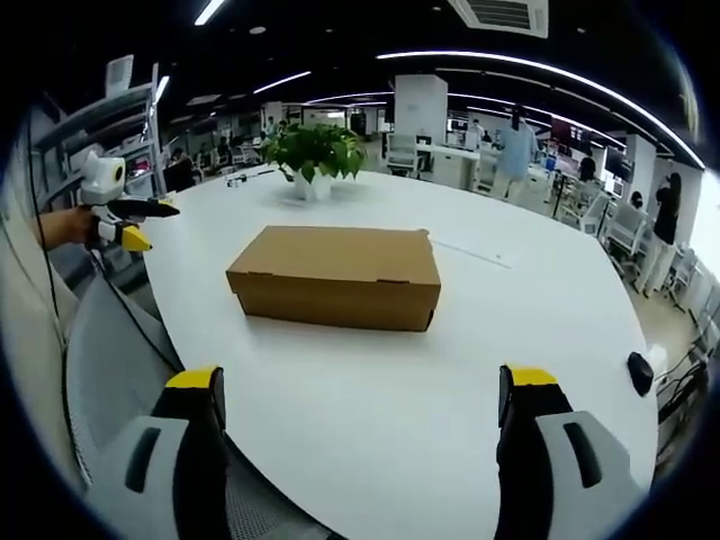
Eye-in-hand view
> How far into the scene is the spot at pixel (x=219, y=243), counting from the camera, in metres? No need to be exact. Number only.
0.58
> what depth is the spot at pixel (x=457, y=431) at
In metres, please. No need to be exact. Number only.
0.20
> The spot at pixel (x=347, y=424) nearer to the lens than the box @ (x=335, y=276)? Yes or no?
yes
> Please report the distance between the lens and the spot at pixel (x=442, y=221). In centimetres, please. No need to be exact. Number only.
68
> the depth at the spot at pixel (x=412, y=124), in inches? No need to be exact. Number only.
193
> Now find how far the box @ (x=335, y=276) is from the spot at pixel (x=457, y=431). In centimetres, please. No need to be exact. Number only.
24
